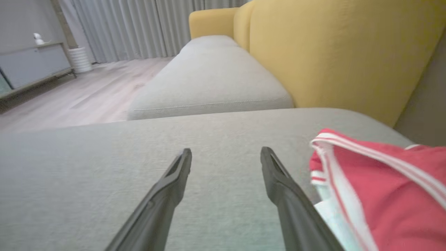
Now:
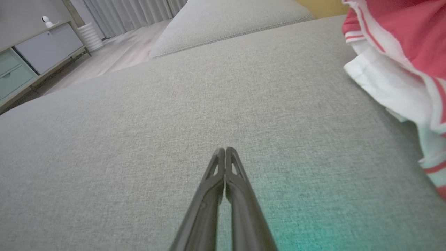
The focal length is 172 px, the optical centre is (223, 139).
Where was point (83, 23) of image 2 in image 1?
[76, 46]
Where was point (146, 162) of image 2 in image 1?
out of view
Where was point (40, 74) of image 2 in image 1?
[14, 89]
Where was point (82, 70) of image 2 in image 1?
[62, 91]
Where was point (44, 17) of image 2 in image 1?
[35, 34]
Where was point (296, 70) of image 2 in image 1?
[264, 192]
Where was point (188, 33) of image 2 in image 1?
[173, 93]
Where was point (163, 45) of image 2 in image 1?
[146, 99]
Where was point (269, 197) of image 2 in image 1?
out of view
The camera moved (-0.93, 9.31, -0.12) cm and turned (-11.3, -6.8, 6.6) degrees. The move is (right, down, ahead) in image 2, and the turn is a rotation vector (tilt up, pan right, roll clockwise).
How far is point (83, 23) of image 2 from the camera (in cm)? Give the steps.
Match in image 1: (76, 46)
Lens distortion: too large to triangulate
Depth ≈ 253.5 cm
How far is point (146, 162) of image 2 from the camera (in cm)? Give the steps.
Match in image 1: out of view, so can't triangulate
Depth ≈ 15.4 cm
